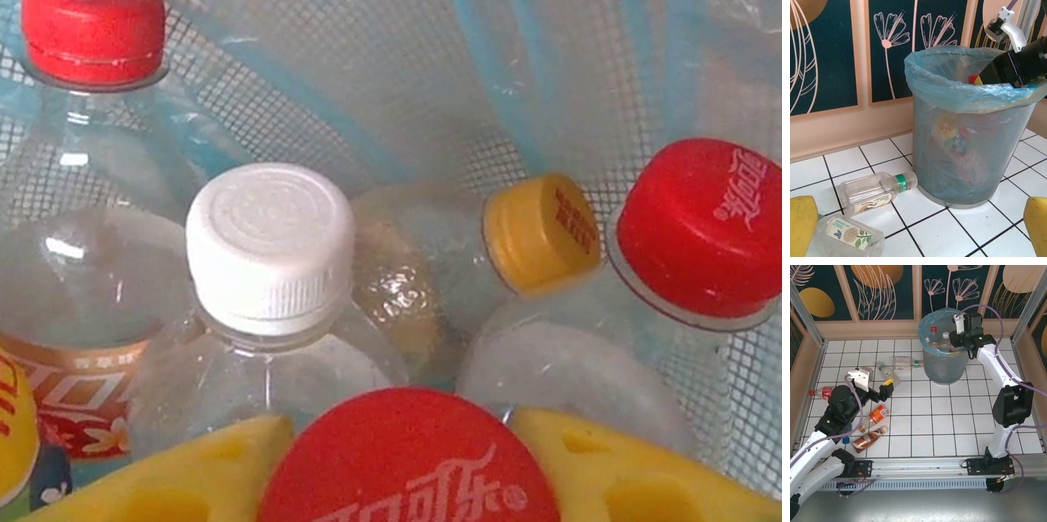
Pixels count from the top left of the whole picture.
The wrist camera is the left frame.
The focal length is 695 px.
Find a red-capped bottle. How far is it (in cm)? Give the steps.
Pixel: (404, 518)
Edge pixels: (264, 501), (554, 501)
Apparent size = 554 − 264 = 290 px
True size ≈ 2.8 cm
Depth = focal length × true size / apparent size = 695 × 2.8 / 290 = 6.7 cm
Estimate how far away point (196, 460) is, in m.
0.078
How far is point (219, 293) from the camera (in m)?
0.127
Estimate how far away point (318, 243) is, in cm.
12.7
